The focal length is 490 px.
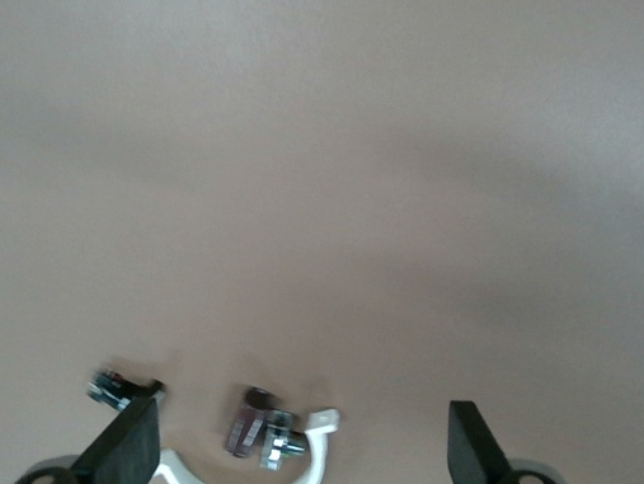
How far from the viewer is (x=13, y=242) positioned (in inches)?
17.22

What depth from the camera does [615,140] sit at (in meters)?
0.375

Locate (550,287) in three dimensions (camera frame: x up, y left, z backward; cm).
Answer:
(-3.9, -19.6, -41.6)

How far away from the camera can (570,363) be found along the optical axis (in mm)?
437

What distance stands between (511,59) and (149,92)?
0.914ft

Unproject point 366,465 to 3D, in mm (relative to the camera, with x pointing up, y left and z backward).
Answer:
(-223, -45, -487)

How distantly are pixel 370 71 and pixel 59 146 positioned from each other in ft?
0.853

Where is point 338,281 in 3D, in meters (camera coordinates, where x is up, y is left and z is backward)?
(-0.034, -0.015, -0.427)

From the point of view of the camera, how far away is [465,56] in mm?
364

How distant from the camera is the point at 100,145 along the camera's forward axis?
40.4 centimetres

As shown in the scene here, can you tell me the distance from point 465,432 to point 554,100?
0.320m

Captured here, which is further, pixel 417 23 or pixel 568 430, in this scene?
pixel 568 430

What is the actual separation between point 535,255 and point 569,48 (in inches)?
6.42

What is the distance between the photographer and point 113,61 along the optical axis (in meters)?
0.383

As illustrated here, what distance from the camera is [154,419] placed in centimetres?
16.2

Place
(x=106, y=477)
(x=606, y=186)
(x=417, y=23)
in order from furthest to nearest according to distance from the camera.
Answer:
1. (x=606, y=186)
2. (x=417, y=23)
3. (x=106, y=477)

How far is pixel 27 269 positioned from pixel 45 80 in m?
0.168

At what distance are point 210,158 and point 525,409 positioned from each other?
1.196 ft

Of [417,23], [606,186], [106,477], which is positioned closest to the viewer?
[106,477]

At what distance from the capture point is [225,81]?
38.2cm

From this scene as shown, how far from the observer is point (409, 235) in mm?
410

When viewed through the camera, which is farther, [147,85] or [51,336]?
[51,336]
